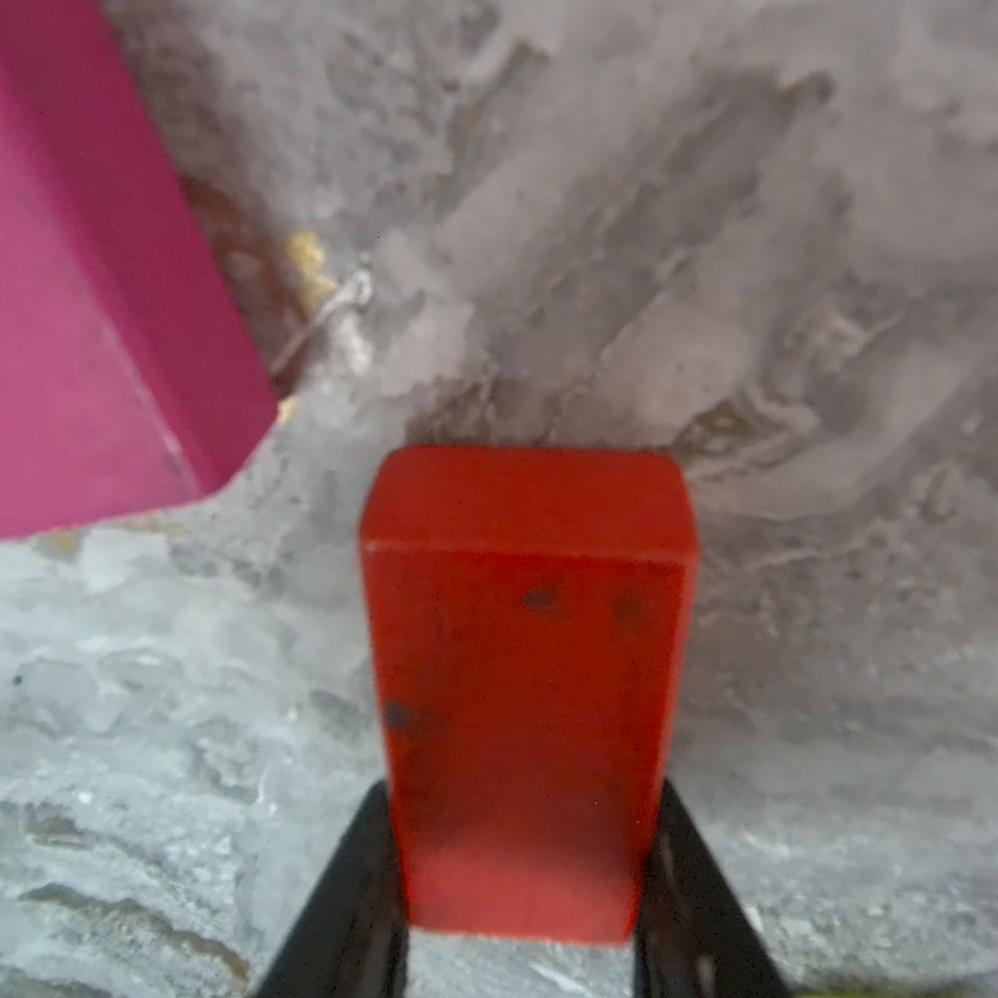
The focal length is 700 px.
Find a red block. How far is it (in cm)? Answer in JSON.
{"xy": [533, 556], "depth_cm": 5.8}
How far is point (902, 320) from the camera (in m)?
0.060
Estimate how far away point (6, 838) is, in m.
0.116
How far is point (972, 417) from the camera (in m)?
0.064
